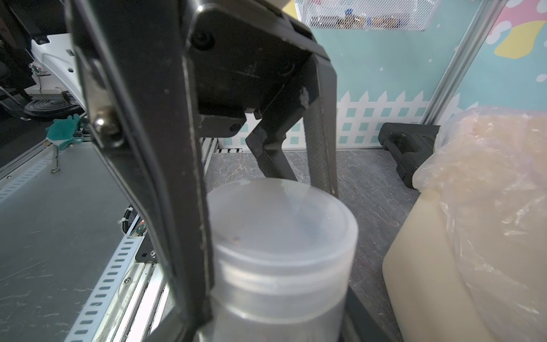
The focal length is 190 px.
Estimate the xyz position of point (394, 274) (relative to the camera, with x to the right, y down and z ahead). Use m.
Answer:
(0.193, 0.155, 0.293)

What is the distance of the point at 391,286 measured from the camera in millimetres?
300

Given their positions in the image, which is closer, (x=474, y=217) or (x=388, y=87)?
(x=474, y=217)

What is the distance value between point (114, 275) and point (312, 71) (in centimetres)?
44.6

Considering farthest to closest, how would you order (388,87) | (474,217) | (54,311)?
(388,87), (54,311), (474,217)

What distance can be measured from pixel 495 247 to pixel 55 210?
2.353 feet

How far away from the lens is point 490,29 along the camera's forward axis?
0.487m

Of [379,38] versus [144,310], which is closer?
[144,310]

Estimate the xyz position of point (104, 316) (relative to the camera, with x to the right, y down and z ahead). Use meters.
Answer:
(-0.254, 0.217, 0.295)

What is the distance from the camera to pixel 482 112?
0.679 feet

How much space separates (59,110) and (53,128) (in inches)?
11.05

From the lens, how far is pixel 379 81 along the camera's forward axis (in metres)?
0.584

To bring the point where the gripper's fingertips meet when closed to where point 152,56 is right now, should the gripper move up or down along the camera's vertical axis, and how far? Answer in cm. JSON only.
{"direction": "up", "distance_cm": 7.5}

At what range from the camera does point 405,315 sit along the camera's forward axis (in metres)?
0.263

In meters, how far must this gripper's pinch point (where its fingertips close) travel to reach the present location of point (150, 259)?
0.359

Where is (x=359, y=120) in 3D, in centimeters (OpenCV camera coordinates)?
(31.2, -14.6, 65.7)

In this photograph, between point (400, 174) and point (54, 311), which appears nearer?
point (54, 311)

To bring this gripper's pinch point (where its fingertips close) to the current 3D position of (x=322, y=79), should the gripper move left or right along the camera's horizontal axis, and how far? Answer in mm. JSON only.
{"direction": "right", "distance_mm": 23}

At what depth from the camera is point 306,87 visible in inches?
3.59

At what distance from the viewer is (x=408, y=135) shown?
1.879ft

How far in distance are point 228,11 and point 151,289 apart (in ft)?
1.323

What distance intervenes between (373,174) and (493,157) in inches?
16.14

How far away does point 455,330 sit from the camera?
18.8cm

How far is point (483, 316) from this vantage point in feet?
0.430

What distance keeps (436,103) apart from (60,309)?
39.50 inches

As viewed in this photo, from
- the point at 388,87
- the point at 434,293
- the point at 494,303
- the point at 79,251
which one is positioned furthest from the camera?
the point at 388,87

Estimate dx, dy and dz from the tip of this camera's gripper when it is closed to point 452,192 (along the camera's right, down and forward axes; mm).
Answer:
(163, -28, 74)
